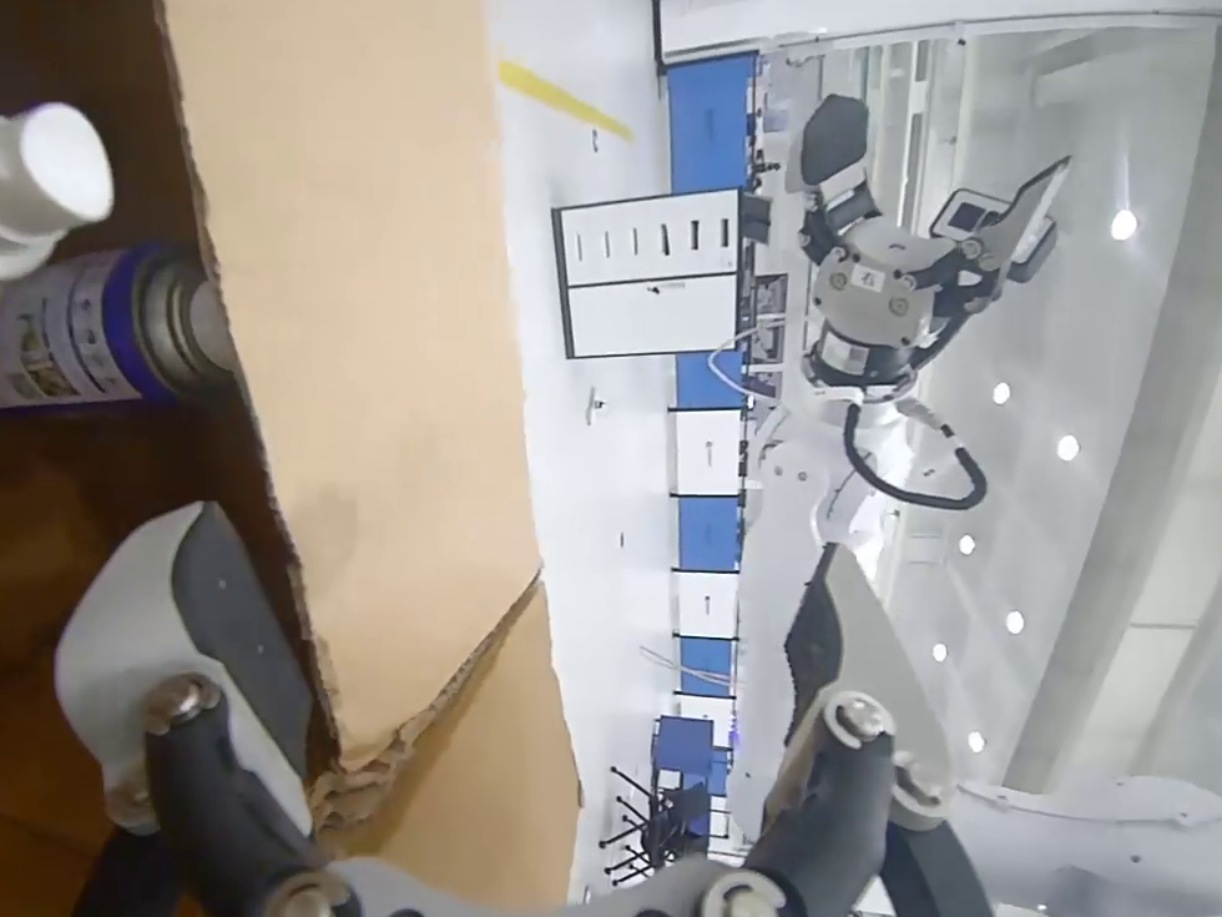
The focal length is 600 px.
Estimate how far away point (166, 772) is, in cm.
7.1
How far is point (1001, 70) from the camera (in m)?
4.22
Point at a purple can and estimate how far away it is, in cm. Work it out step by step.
Location: (59, 332)
Opposite edges: (66, 262), (89, 405)
Span in pixels = sqrt((89 - 66)^2 + (405 - 262)^2) = 145 px
Physical span: about 3.7 cm
Depth = focal length * physical span / span in pixels = 600 * 3.7 / 145 = 15.3 cm
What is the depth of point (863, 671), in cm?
9.2
